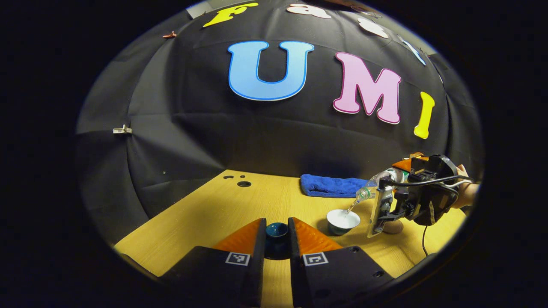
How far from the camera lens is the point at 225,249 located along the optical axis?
2.93 inches

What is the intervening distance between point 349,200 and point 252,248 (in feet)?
1.495

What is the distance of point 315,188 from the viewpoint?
48.0 centimetres

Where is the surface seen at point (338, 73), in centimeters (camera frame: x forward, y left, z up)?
(39.7, -23.6, 36.1)

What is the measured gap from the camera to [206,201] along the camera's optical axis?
0.349 m

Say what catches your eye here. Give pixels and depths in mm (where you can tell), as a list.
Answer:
- coaster (393, 226)
- folded blue towel (332, 185): 523 mm
- dark teal teacup lid (276, 233): 114 mm
- tilted bottle (369, 189): 222 mm

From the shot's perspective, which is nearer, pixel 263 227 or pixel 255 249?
pixel 255 249

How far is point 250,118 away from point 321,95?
0.941 feet

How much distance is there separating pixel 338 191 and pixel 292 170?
233mm

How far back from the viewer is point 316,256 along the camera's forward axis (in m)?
0.061

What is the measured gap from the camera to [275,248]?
98 mm

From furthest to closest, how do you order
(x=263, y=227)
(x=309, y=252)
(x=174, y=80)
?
(x=174, y=80) → (x=263, y=227) → (x=309, y=252)

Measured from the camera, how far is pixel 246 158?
2.000 ft

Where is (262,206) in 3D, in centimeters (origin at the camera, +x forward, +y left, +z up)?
(37.7, 4.2, -16.2)

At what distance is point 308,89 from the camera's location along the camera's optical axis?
440 mm

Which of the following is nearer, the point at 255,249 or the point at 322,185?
the point at 255,249

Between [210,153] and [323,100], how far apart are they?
0.545m

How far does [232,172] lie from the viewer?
0.641 m
